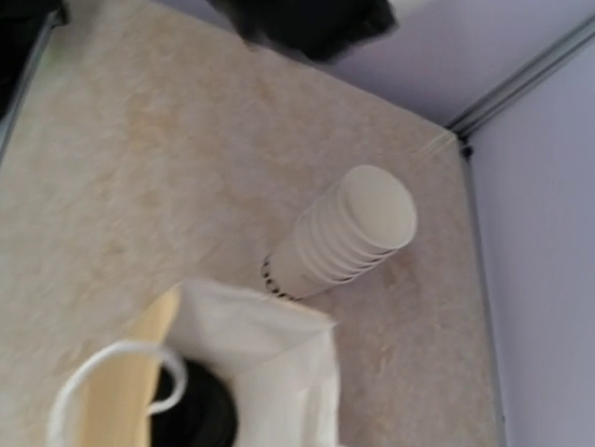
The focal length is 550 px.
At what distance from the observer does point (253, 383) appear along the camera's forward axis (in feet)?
1.349

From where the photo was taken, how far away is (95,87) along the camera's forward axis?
24.91 inches

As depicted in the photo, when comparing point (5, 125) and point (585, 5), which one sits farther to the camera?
point (585, 5)

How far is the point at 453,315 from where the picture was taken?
78.9 cm

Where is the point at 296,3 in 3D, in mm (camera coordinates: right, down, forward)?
(0, -103, 248)

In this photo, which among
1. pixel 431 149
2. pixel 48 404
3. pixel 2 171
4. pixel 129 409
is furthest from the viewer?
pixel 431 149

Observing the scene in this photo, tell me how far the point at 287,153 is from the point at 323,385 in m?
0.474

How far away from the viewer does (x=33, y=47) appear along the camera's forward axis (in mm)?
605

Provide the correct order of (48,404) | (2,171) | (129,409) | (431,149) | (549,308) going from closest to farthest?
(129,409) → (48,404) → (2,171) → (549,308) → (431,149)

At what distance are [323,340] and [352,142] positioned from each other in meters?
0.537

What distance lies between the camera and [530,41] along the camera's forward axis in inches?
33.96

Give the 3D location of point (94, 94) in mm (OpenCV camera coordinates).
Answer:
(-244, -155, 628)

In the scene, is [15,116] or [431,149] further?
[431,149]

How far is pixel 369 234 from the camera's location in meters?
0.522

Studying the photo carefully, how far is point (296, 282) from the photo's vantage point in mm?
583

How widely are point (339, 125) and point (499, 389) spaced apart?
469mm

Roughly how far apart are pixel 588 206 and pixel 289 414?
1.990ft

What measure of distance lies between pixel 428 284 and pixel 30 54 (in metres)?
0.616

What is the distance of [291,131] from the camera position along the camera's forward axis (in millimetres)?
774

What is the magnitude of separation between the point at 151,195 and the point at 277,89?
0.282 m

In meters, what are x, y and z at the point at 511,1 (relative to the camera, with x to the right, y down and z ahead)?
(0.334, -0.347, 0.793)

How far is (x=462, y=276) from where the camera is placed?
83.7cm

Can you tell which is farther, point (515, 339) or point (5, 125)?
point (515, 339)
